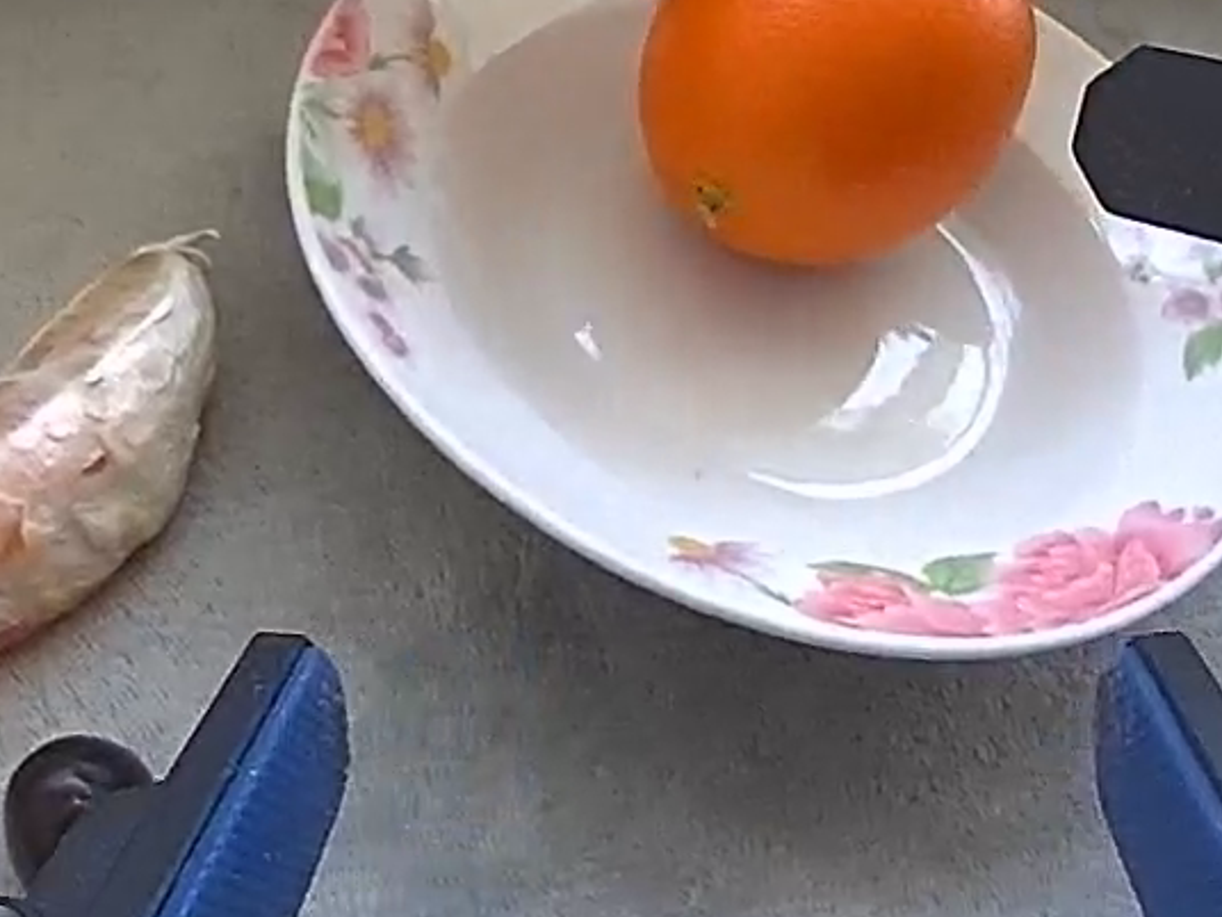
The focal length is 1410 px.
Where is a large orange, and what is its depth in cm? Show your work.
Pixel: (842, 55)
Edges: (641, 70), (1031, 70)
Span in the image = 1031 - 641 = 390 px
Actual span ~ 6.8 cm
Depth = focal length * actual span / span in the image = 1410 * 6.8 / 390 = 24.6 cm
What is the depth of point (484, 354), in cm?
20.8
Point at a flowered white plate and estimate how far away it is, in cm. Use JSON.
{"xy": [995, 436], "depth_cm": 24.1}
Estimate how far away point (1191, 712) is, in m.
0.10
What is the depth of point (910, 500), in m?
0.22
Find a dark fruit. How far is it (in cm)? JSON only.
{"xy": [33, 797], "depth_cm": 14.2}
